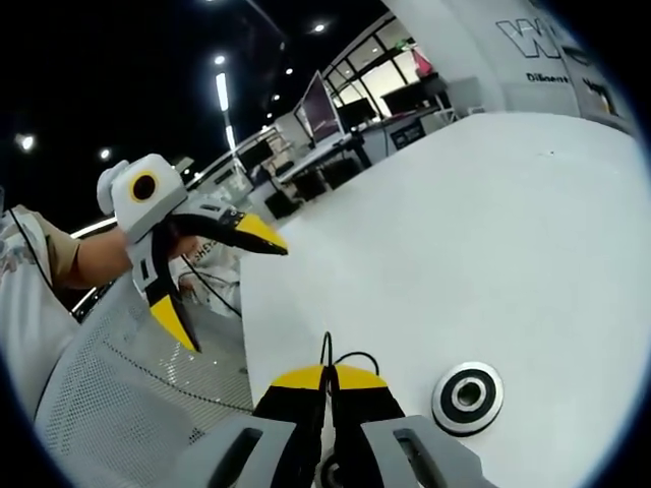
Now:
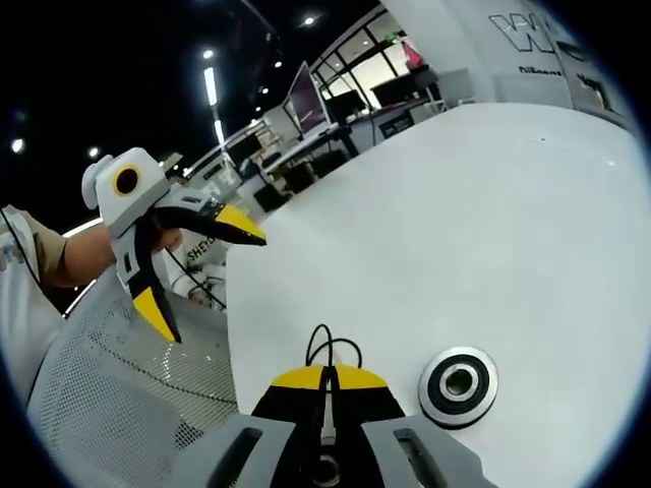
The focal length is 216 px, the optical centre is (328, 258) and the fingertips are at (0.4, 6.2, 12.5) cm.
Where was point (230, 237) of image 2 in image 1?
[249, 245]
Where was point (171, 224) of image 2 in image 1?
[189, 231]
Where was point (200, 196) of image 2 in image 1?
[219, 204]
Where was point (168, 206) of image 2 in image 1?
[186, 214]
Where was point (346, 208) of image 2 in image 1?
[360, 221]
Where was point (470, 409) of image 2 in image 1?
[478, 418]
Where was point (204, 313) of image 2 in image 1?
[222, 322]
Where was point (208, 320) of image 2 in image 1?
[225, 329]
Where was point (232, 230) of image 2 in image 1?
[252, 239]
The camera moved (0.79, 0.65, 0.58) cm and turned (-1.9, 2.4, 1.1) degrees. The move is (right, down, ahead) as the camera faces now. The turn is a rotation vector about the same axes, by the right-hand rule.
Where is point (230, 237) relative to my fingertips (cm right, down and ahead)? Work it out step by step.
In image 1: (249, 245)
Lens distortion: small
Without the rotation = (249, 245) rotated by (1.9, -2.4, -1.1) degrees = (238, 239)
Shift in x = 238 - 230 = 8 px, too small to triangulate
Depth by eye ~ 16.2 cm
Right of the camera ~ -7.9 cm
Down from the camera ~ -1.7 cm
Offset = (right, down, depth) - fingertips = (-7.9, -1.7, 16.2) - (0.4, 6.2, 12.5) = (-8.3, -7.9, 3.7) cm
Between the fingers? no
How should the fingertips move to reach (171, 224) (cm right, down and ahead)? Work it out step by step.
In image 1: (189, 231)
Lens distortion: too large to triangulate
Depth by eye ~ 17.6 cm
Right of the camera ~ -16.0 cm
Down from the camera ~ -3.5 cm
Offset = (right, down, depth) - fingertips = (-16.0, -3.5, 17.6) - (0.4, 6.2, 12.5) = (-16.4, -9.7, 5.1) cm
Between the fingers? no
